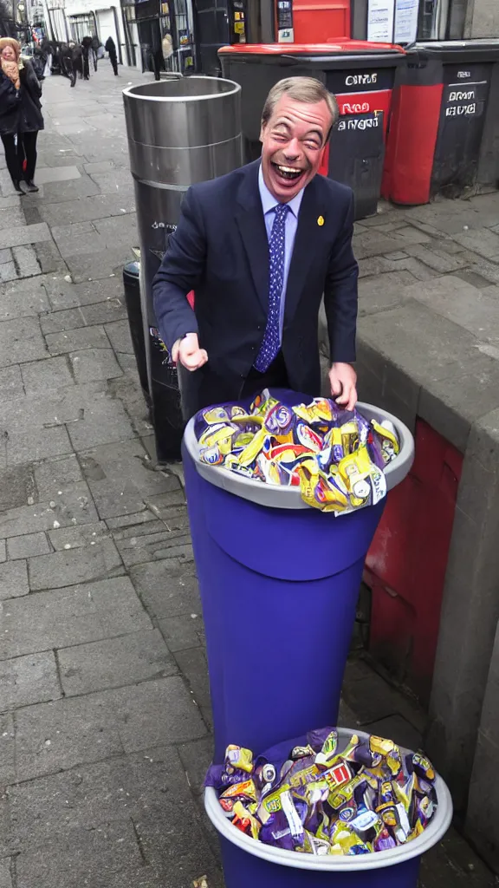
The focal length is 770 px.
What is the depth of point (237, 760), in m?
2.049
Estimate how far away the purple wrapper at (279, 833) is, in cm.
182.4
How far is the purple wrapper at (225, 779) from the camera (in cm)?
200.8
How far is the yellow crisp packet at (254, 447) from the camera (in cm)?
190.3
